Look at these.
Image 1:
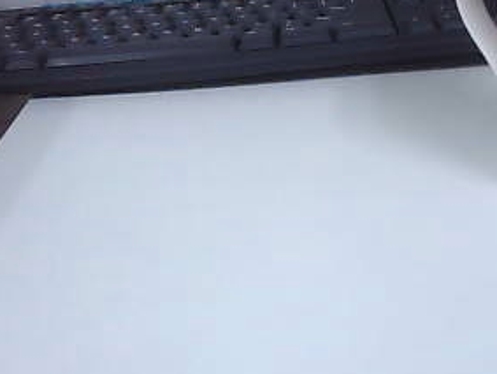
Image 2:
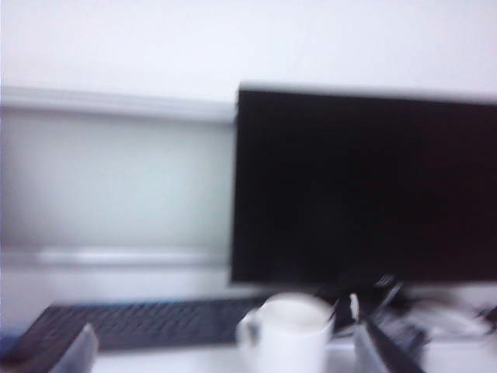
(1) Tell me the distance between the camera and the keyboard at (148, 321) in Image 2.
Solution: Looks like 0.576 m.
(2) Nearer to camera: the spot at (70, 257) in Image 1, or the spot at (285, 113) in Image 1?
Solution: The spot at (70, 257) in Image 1, I think.
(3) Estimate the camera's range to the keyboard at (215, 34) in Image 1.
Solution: 0.506 m.
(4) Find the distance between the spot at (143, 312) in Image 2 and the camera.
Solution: It's 0.607 m away.
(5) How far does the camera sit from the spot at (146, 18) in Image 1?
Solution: It's 0.539 m away.
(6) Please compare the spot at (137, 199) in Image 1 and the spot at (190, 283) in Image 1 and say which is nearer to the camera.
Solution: I'd say the spot at (190, 283) in Image 1.
